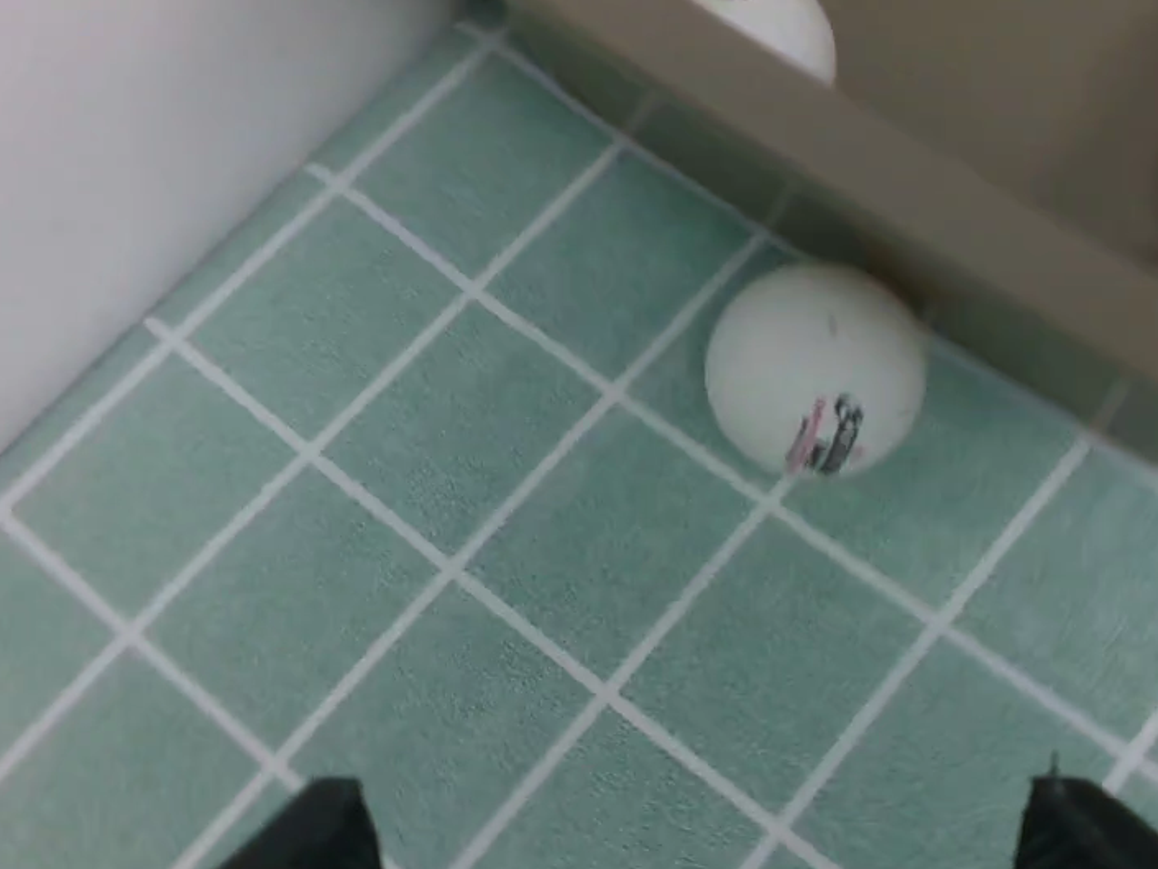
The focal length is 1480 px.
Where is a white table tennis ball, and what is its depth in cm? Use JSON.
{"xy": [820, 342], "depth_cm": 28.5}
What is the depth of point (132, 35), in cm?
27.4
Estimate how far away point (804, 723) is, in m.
0.287
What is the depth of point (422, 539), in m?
0.311
